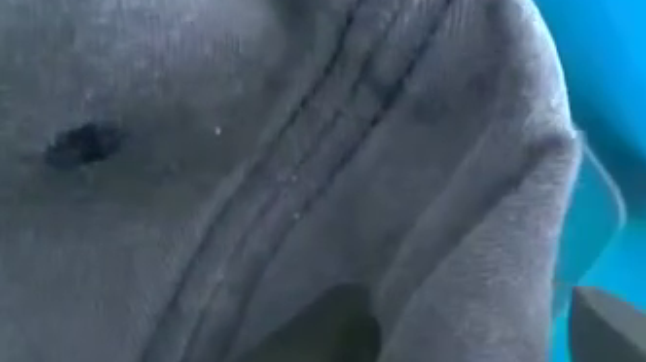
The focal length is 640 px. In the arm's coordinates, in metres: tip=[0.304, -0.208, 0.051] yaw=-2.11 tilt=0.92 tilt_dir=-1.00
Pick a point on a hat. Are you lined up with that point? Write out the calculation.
Hat: at (466, 242)
Where the gripper would land if lowered vertically: (473, 311)
Offset right in the image ≈ -0.011 m
Offset up in the image ≈ 0.006 m
Image right, in the arm's axes = (cos(yaw), sin(yaw)) = (cos(-2.11), sin(-2.11)) = (-0.513, -0.858)
Image up, in the arm's axes = (-sin(yaw), cos(yaw)) = (0.858, -0.513)
Move = offset right × image right + offset up × image up = -0.011 × (-0.513, -0.858) + 0.006 × (0.858, -0.513) = (0.011, 0.006) m
New position = tip + move = (0.304, -0.208) + (0.011, 0.006) = (0.315, -0.202) m
Distance to move = √(0.011² + 0.006²) = 0.013 m
Lined up (within 0.02 m)? 0.013 < 0.02, so yes
